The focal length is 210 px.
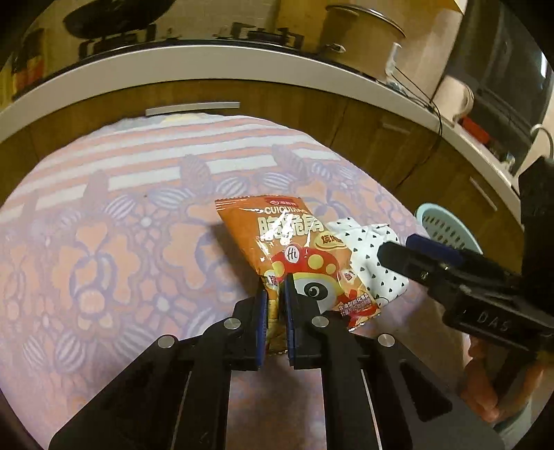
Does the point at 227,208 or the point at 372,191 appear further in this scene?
the point at 372,191

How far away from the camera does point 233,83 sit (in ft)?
0.832

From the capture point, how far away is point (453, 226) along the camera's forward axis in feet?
1.264

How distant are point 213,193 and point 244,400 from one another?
0.500 ft

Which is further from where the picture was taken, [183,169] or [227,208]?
[183,169]

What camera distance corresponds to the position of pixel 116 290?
10.1 centimetres

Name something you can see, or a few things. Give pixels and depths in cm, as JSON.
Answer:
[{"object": "orange snack bag", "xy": [294, 249], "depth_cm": 13.2}]

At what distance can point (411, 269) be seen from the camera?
0.358ft

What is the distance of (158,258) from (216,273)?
4.1 centimetres

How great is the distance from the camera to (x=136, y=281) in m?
0.110

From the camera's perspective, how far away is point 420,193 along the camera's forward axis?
646 millimetres

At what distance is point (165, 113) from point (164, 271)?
0.793 feet

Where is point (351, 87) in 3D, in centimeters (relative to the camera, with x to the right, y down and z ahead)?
(13.9, -26.5, 31.3)

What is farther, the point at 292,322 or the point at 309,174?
the point at 309,174

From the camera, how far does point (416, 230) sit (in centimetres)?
21.8

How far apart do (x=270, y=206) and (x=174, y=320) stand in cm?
9.4

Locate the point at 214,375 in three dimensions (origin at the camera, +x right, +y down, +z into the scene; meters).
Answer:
(-0.019, 0.044, 0.052)

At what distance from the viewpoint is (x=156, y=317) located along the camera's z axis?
4.00 inches
